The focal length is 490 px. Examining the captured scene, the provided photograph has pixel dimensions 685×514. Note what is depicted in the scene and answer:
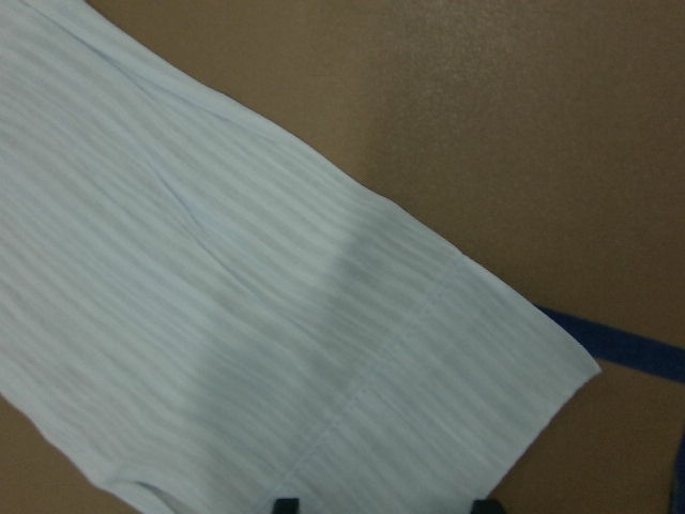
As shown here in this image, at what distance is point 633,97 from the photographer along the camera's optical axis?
151 mm

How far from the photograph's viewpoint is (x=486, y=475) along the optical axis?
14.9 cm

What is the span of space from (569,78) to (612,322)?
2.98 inches

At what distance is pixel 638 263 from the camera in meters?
0.149

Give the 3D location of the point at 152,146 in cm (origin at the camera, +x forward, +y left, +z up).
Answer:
(16.0, 6.2, 3.5)

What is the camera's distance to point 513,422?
0.150 metres

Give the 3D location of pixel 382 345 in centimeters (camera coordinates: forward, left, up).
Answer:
(15.3, -1.2, -2.8)

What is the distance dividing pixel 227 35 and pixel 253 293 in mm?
84

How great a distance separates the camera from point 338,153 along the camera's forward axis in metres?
0.156

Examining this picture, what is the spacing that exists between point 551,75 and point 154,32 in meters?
0.128

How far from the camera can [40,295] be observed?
0.527 ft

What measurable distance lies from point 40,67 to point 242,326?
10.9 centimetres

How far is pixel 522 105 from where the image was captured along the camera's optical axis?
153 millimetres

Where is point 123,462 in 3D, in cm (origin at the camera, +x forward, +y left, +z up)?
(15.7, 7.0, -6.6)

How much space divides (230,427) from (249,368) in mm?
19

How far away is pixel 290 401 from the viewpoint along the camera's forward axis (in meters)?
0.154

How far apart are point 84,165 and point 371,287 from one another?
0.102m

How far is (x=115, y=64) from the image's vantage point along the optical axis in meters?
0.162
